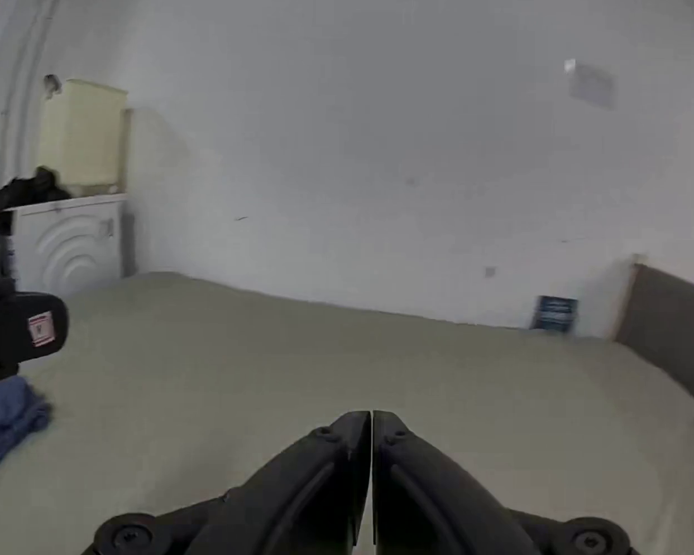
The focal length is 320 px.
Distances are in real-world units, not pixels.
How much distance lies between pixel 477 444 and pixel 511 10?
1.399 meters

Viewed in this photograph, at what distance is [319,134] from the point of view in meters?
1.072

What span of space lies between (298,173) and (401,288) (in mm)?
562

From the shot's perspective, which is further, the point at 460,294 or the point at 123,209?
the point at 123,209

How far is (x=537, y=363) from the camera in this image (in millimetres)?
758

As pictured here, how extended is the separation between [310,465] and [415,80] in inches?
46.54

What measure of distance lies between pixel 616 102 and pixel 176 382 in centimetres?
166.0

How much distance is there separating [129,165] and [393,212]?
4.202 ft

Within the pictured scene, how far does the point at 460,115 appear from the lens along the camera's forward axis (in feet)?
3.143

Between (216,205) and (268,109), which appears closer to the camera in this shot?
(268,109)

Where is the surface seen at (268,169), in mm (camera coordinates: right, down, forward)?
(-302, -406, 1139)

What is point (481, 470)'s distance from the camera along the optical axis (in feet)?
1.364

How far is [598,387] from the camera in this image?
24.04 inches

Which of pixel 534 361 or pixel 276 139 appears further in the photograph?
pixel 276 139

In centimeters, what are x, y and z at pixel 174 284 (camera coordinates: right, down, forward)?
(-69.5, 3.0, 116.3)

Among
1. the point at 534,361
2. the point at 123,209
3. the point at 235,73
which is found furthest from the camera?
the point at 123,209

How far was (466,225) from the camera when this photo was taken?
1043 millimetres

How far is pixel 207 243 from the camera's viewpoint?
1257 mm

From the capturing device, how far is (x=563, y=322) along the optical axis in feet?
3.411

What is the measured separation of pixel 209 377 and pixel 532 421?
67.3 centimetres

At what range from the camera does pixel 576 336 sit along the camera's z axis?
0.952 meters

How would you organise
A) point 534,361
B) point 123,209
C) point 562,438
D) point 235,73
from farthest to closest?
1. point 123,209
2. point 235,73
3. point 534,361
4. point 562,438

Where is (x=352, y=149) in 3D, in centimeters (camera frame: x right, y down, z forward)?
(1.3, -45.0, 106.2)
